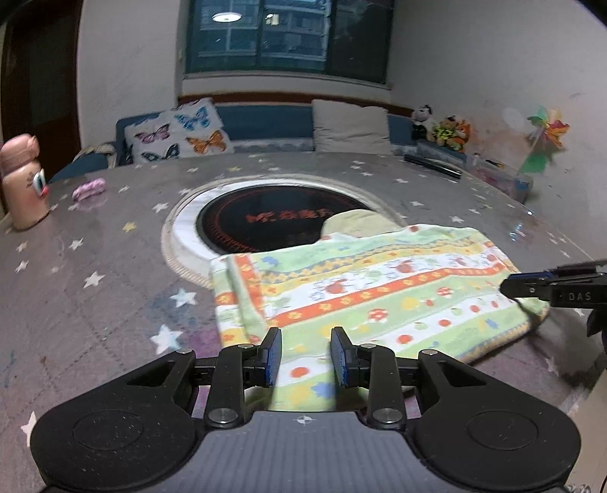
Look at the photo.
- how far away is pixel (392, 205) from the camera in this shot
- 404 mm
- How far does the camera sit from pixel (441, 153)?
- 1801 mm
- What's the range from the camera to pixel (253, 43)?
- 2001 mm
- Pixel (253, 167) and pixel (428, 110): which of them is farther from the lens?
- pixel (428, 110)
